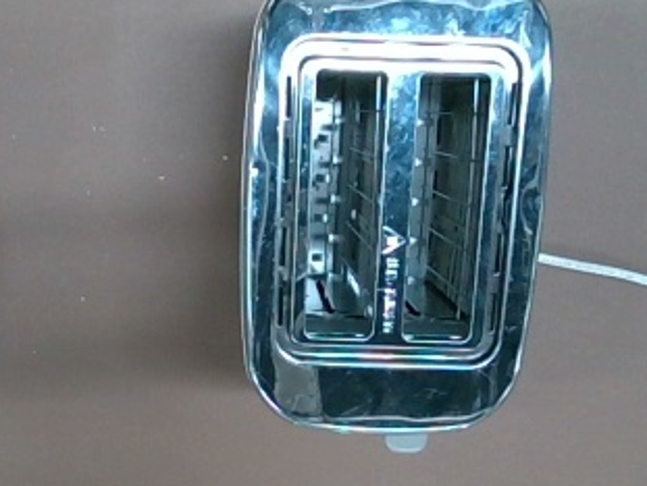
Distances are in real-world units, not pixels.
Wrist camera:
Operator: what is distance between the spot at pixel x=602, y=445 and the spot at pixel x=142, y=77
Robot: The spot at pixel x=602, y=445 and the spot at pixel x=142, y=77 are 45.1 cm apart.
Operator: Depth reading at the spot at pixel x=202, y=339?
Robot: The spot at pixel x=202, y=339 lies at roughly 60.6 cm from the camera.
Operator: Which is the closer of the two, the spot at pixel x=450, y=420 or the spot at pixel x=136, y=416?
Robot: Between the spot at pixel x=136, y=416 and the spot at pixel x=450, y=420, the nearer to the camera turns out to be the spot at pixel x=450, y=420.
